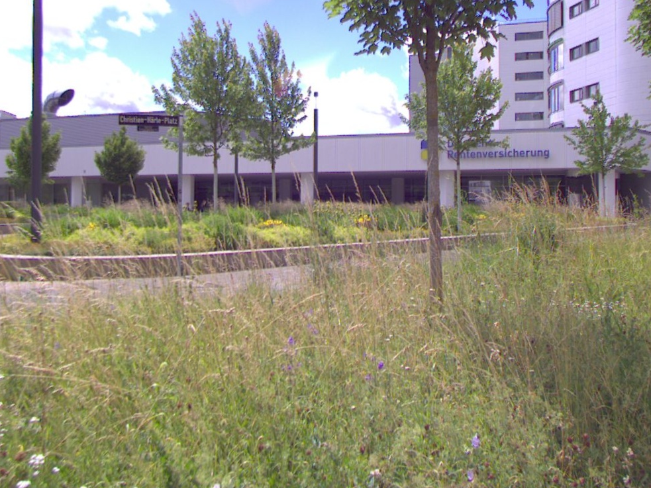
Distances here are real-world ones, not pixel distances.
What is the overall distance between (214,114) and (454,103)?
7.74 m

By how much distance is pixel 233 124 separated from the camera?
21999 mm

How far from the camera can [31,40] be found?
43.2ft

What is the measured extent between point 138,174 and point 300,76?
31945mm

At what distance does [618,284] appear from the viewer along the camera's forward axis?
712cm

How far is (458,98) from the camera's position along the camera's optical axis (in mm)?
20790

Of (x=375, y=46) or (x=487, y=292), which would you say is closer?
(x=375, y=46)

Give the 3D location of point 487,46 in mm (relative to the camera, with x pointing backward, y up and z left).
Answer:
(-5850, 1711, -1454)

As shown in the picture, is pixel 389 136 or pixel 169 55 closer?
pixel 169 55

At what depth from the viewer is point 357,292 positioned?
22.1ft

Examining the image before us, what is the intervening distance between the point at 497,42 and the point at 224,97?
14359 millimetres

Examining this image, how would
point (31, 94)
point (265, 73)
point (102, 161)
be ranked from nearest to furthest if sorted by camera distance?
point (31, 94) < point (265, 73) < point (102, 161)

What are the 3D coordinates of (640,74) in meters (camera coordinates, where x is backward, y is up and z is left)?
(-45.15, 11.28, -21.71)

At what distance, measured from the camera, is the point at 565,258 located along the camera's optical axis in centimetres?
810

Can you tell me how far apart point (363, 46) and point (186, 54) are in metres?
15.4

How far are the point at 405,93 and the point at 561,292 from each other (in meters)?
15.8

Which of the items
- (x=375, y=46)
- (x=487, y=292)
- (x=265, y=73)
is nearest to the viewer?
(x=375, y=46)

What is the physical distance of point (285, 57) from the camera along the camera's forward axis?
23.2 m

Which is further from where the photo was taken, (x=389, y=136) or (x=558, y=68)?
(x=558, y=68)

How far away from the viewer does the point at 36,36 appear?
13.2m

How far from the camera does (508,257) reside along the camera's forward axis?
7983 mm

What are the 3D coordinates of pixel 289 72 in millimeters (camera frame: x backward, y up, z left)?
(-22554, 5761, 1257)

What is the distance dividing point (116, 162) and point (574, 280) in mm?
37752
